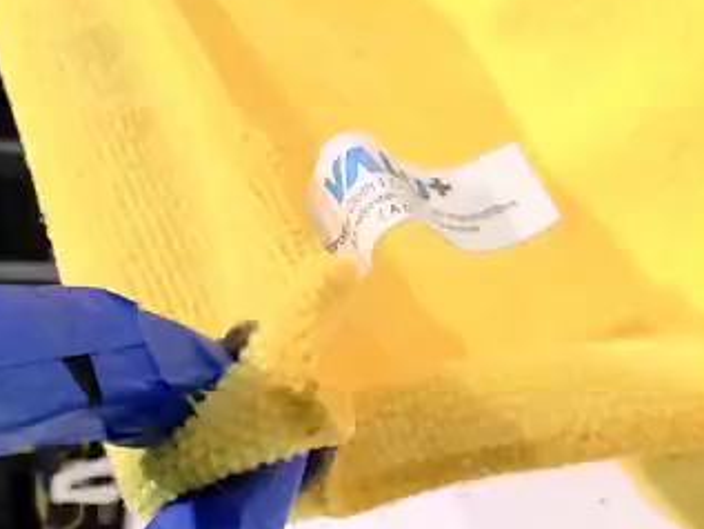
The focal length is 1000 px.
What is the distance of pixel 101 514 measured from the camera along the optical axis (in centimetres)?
58.9

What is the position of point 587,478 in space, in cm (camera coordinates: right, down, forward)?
(5.4, 4.9, 22.6)

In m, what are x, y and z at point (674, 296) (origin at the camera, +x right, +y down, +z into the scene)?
(0.060, 0.006, 0.184)

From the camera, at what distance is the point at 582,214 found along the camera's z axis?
198 millimetres

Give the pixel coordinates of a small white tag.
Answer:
(431,196)

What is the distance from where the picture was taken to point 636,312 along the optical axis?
0.606 ft

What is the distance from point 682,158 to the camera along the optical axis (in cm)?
18.5

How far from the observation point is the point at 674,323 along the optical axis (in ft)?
0.597

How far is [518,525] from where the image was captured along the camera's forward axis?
0.248m

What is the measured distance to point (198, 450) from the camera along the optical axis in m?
0.110

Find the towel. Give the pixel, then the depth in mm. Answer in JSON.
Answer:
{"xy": [665, 232], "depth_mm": 188}

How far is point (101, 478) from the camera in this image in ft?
1.885
